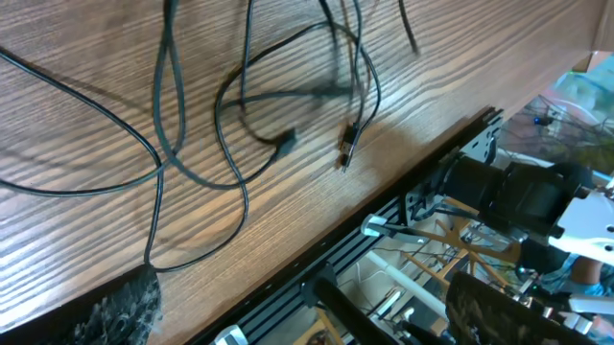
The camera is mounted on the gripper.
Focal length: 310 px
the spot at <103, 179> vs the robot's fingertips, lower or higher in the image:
higher
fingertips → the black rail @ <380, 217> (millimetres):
311
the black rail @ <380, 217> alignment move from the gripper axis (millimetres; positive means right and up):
(91, -150)
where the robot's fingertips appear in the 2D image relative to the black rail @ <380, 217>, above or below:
below
